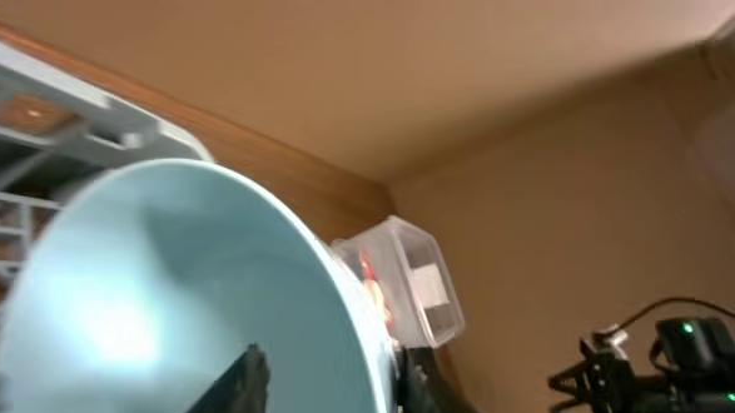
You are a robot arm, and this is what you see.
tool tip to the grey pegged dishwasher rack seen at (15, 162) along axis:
11.0 cm
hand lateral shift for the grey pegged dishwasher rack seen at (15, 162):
left: 14.8 cm
